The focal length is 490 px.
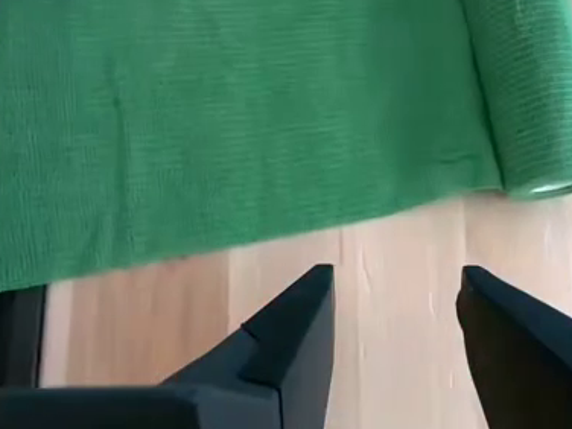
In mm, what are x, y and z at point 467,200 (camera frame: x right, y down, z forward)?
(70, -5, 181)

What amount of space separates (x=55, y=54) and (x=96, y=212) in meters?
0.054

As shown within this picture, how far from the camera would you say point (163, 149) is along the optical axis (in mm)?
168

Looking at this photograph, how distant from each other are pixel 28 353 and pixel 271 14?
13.5cm

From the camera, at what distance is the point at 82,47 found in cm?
16.9

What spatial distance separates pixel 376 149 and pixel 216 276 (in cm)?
7.1

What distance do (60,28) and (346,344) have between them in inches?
5.53

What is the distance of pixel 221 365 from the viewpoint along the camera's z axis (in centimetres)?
6.6

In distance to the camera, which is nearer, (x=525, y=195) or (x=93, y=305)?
(x=93, y=305)

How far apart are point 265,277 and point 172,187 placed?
0.138 feet

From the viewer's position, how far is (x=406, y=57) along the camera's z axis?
0.183m

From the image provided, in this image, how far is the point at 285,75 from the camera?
177mm

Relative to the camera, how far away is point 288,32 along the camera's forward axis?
18.0cm

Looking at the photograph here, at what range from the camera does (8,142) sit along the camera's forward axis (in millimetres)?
161

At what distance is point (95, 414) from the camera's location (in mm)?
38

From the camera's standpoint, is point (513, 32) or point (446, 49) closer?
point (513, 32)

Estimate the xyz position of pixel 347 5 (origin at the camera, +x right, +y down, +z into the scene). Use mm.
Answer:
(24, -81, 186)

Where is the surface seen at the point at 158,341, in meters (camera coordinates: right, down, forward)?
(-0.038, 0.039, 0.158)

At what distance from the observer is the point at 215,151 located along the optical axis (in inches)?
6.68

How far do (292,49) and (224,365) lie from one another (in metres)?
0.140

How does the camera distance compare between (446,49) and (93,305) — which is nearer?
(93,305)
